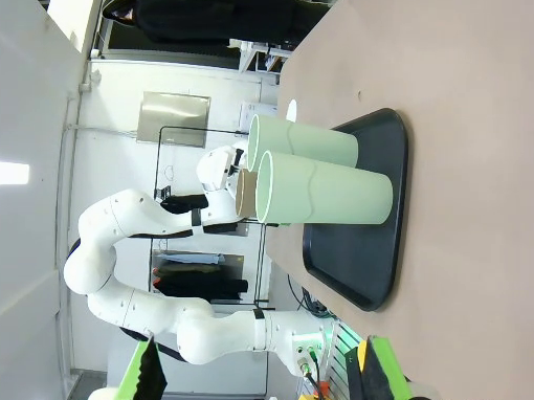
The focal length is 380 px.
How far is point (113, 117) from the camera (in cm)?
408.7
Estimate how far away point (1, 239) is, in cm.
254.2
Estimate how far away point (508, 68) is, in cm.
25.0
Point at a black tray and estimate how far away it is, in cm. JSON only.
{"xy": [351, 258], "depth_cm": 55.9}
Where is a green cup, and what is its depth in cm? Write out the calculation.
Pixel: (299, 190)
Edges: (323, 222), (325, 163)
Size in the image = √((325 - 323)² + (222 - 163)²) = 59 px
Physical size ≈ 7.1 cm
Depth = focal length · physical size / size in the image = 380 · 7.1 / 59 = 45.7 cm
